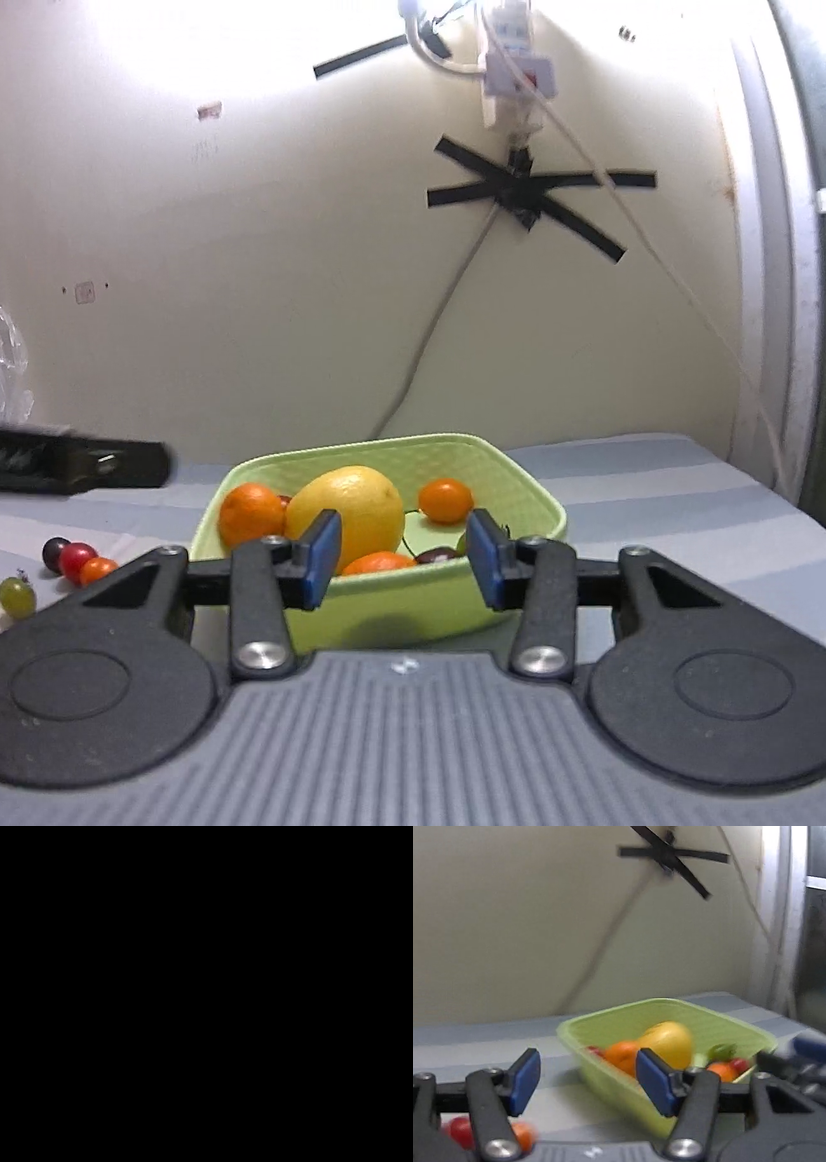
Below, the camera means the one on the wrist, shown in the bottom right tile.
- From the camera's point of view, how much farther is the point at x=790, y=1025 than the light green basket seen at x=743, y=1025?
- 13.4cm
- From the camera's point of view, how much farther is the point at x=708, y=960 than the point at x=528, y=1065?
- 46.1cm
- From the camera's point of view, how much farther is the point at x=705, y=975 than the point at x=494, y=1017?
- 15.2cm
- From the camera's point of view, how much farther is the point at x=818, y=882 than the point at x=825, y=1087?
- 36.7cm
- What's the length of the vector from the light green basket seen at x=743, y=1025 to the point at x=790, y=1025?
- 19.8cm
